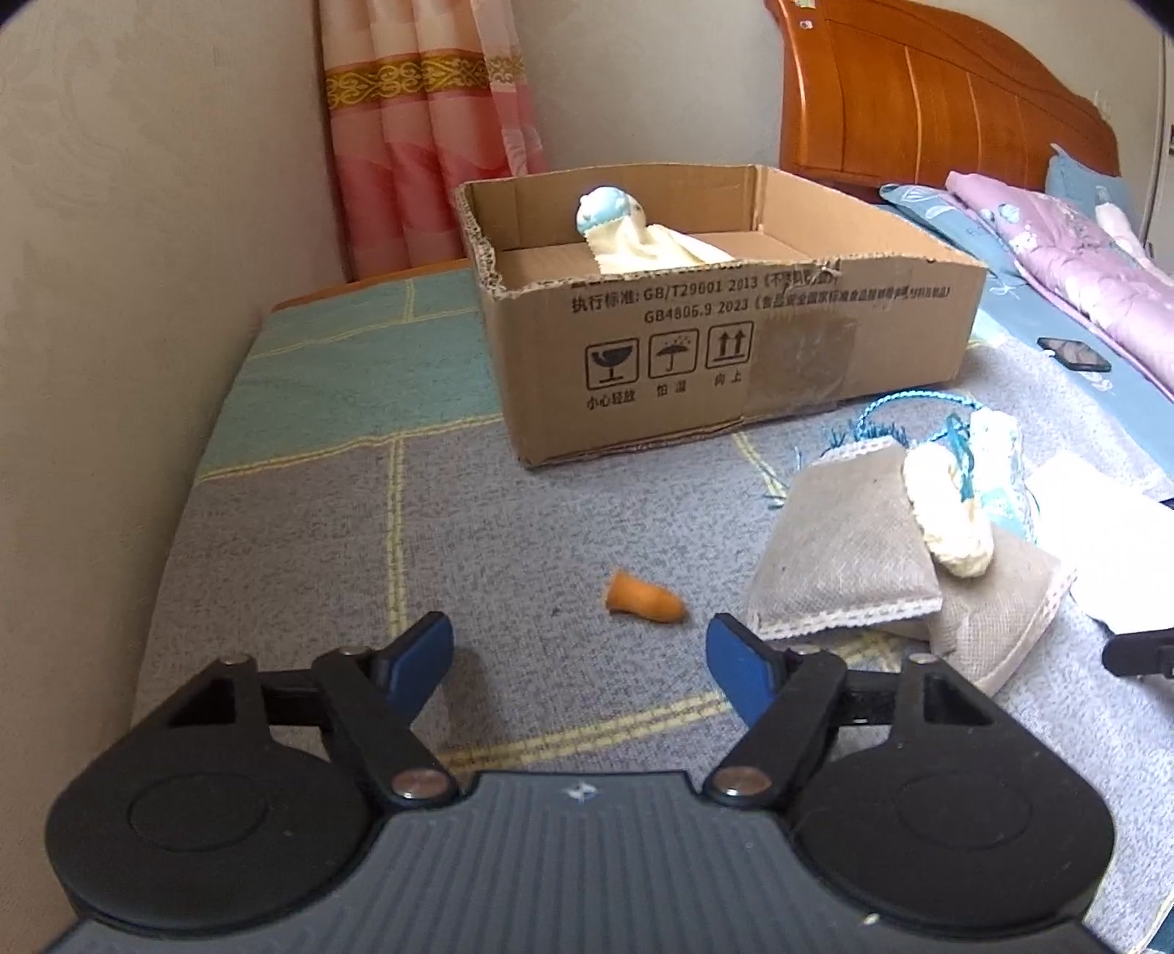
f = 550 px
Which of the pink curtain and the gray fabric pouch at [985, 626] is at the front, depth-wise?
the gray fabric pouch
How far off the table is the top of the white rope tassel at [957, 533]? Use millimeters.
55 mm
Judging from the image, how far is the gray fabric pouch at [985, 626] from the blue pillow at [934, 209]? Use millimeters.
1157 mm
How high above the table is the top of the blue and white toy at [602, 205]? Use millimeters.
54 mm
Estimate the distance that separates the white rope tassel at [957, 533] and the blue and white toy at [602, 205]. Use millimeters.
312 mm
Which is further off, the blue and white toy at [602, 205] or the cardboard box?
the blue and white toy
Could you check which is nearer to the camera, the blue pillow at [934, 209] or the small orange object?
the small orange object
